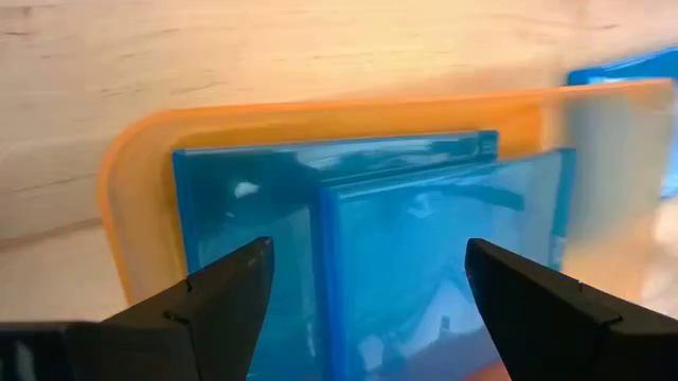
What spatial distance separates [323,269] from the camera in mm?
154

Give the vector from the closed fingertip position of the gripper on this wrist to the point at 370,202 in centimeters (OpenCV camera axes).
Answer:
(0.2, -1.5, 3.8)

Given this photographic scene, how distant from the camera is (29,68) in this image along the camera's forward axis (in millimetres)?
112

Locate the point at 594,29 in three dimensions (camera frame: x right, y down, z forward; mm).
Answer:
(147, -96, 197)

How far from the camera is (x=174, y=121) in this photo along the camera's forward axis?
129mm

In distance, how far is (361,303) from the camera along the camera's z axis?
0.522 ft

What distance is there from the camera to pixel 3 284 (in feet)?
0.395

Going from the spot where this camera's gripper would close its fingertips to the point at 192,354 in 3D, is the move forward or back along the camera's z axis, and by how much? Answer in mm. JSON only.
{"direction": "back", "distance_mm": 51}

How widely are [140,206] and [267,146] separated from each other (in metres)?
0.054

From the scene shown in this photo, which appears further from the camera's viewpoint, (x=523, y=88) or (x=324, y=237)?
(x=523, y=88)

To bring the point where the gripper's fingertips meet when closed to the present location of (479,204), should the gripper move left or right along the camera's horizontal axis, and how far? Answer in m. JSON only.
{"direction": "right", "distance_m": 0.058}

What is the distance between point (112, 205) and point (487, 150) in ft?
0.561

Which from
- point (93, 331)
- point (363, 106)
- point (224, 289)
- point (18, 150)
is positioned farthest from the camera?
point (363, 106)

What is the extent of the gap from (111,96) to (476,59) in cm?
16.2

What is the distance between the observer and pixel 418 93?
16.5 centimetres

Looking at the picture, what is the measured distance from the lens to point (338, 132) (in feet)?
0.501

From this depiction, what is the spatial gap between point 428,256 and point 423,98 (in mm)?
76

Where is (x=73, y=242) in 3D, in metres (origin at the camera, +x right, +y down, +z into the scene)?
(-0.099, 0.018, 0.125)

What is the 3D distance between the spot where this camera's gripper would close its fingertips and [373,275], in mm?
52

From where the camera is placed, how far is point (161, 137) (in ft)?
0.421

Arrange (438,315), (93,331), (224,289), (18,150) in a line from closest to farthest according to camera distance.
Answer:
(93,331), (224,289), (18,150), (438,315)

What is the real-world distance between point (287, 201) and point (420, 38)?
9.7 centimetres

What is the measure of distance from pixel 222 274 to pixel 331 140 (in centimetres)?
8.5

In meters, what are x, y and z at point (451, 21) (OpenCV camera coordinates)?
(0.053, -0.082, 0.163)

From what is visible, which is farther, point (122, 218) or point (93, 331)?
point (122, 218)

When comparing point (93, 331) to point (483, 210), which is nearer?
point (93, 331)

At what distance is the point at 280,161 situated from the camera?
137 mm
